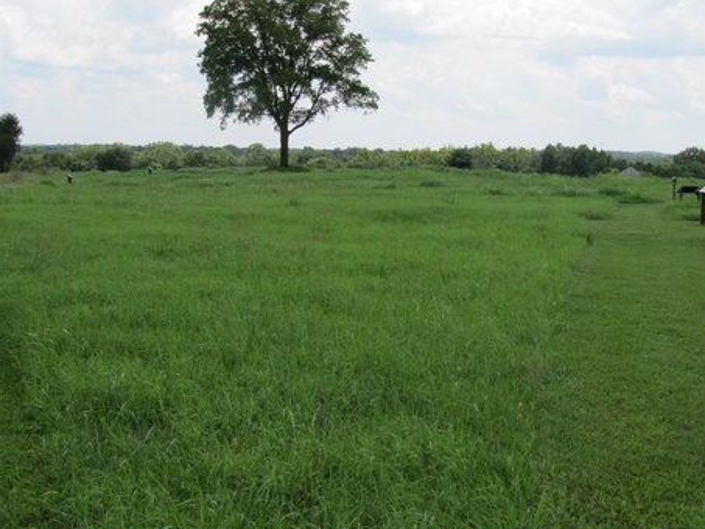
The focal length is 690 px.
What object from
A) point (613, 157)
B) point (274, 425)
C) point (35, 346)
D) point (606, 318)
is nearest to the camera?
point (274, 425)

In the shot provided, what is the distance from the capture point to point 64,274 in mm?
9967

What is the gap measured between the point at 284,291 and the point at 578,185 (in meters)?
24.6

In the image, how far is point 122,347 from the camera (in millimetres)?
6809

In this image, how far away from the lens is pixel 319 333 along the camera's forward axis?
7.15 m

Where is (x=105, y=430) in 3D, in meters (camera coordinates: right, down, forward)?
(-1.81, 1.20, 5.19)

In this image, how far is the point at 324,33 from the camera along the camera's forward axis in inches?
1611

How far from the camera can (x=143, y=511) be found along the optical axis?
161 inches

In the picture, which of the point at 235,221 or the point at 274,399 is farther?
the point at 235,221

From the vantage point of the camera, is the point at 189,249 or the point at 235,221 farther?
the point at 235,221

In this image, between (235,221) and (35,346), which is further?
(235,221)

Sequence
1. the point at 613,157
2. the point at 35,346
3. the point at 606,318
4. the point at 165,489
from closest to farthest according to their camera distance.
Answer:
the point at 165,489 < the point at 35,346 < the point at 606,318 < the point at 613,157

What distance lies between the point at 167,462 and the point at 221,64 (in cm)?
3959

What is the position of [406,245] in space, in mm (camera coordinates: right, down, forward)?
(1039, -386, 13024)

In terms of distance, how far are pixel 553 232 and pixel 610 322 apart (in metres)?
7.07

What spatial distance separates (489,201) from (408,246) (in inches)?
426

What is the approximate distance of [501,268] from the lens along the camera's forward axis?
421 inches

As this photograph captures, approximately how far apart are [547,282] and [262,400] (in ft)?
18.2

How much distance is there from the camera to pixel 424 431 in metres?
4.90

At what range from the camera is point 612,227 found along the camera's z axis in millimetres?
16985

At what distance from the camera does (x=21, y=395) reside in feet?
19.7

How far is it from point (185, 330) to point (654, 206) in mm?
20568

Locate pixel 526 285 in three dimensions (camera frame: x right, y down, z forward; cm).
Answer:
(243, 28, 952)
